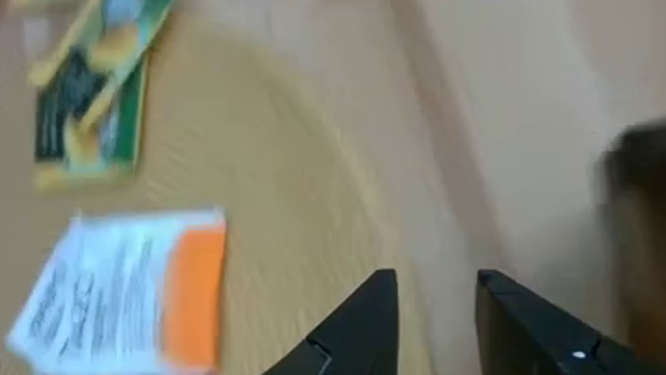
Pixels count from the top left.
Q1. I'm trying to tell which is farther from the camera, the surface at (175, 362) or the surface at (129, 5).
A1. The surface at (129, 5).

Q2. How long would a straight line from the surface at (305, 7) to the surface at (291, 87) be? Round it.
A2. About 3 centimeters.

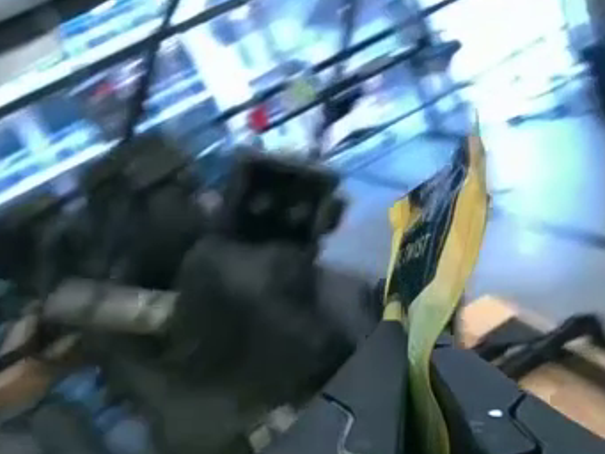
Q3. I'm trying to tell which is farther from the camera, the surface at (213, 353) or the surface at (531, 156).
A3. The surface at (531, 156).

Q4. How long would a straight line from the surface at (506, 236) to the surface at (531, 156) be? Round it.
A4. About 109 centimeters.

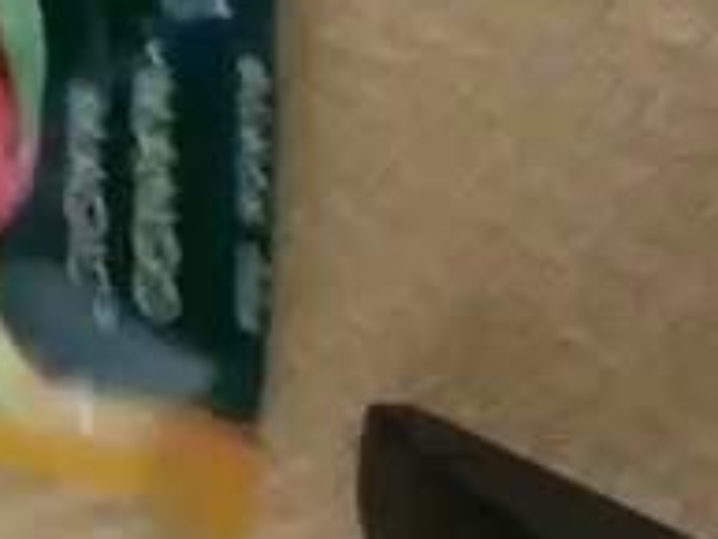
Q5. How long would a straight line from the surface at (120, 302) to the surface at (318, 525) be? Round it.
A5. About 3 centimeters.

